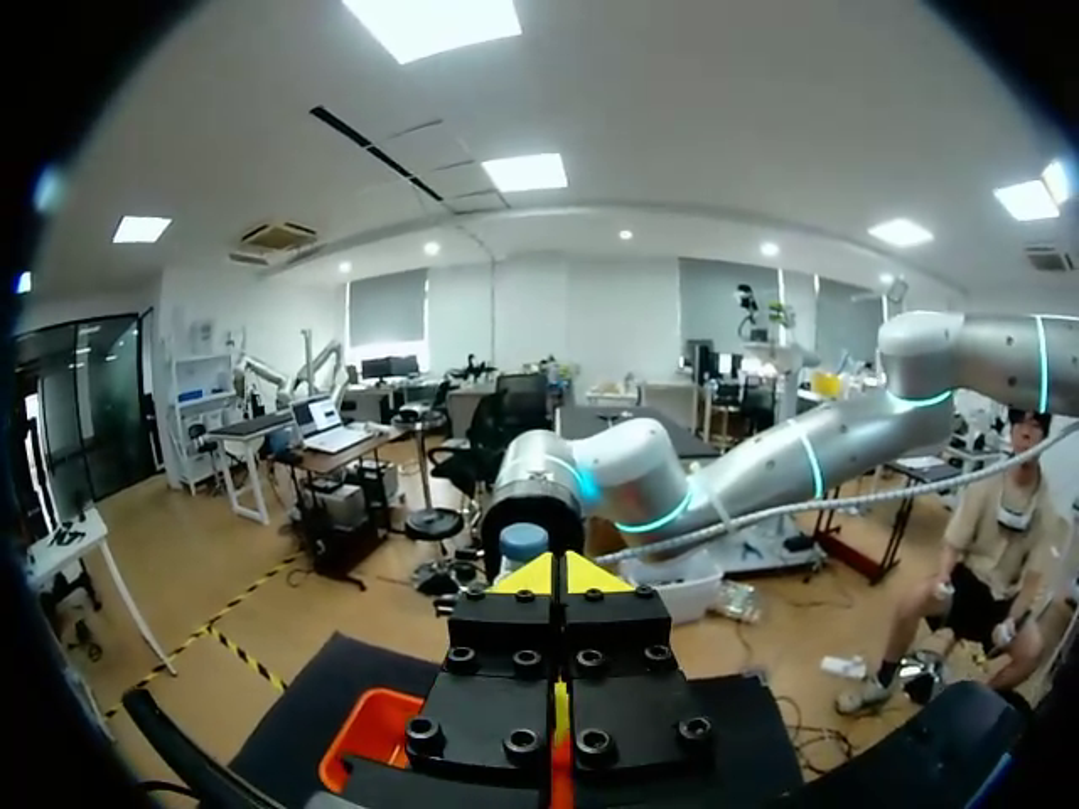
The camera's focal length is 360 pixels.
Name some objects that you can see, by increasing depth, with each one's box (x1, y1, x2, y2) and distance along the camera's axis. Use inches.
- white plastic box: [619, 548, 723, 624], 50.9 in
- black round stool: [405, 507, 464, 597], 65.6 in
- computer monitor: [292, 396, 342, 438], 67.7 in
- laptop: [292, 396, 374, 453], 67.8 in
- black office chair: [496, 374, 551, 437], 119.7 in
- black office chair: [740, 384, 776, 435], 158.3 in
- computer monitor: [361, 357, 393, 379], 200.7 in
- computer monitor: [388, 356, 420, 378], 201.6 in

